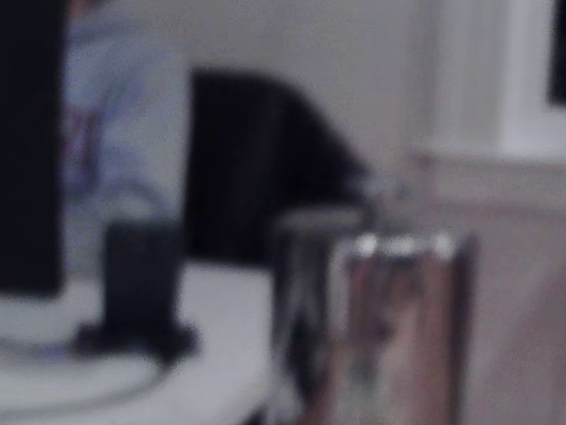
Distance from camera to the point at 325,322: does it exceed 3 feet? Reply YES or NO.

NO

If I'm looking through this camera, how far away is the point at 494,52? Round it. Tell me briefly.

The camera is separated from the point at 494,52 by 6 feet.

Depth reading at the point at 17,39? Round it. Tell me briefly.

The point at 17,39 lies at roughly 2 feet from the camera.

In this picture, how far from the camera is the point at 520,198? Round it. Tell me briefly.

From where the picture was taken, the point at 520,198 is about 6 feet away.

